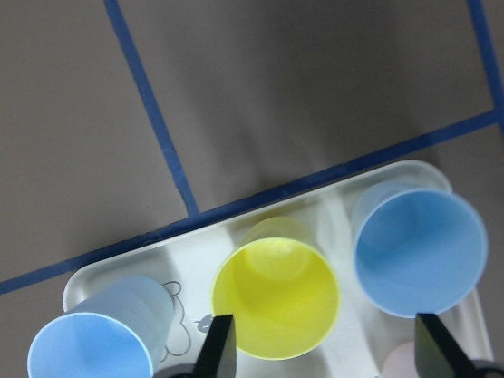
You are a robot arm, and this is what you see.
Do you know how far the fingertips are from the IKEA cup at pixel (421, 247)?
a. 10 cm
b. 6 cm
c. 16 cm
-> c. 16 cm
